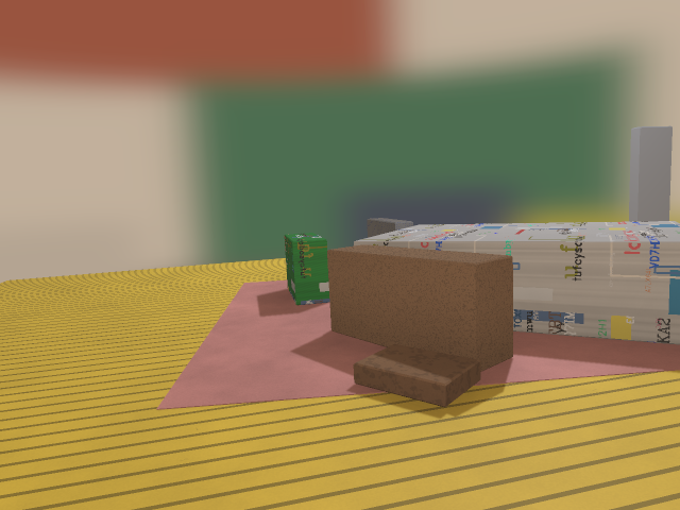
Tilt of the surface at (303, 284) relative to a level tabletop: 90°
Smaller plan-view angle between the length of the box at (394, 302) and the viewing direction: 39°
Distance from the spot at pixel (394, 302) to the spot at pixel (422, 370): 6.7 centimeters
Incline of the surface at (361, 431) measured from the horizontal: 0°
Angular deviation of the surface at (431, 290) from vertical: 0°
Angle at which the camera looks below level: 7°
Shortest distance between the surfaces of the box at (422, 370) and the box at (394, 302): 0.7 centimeters
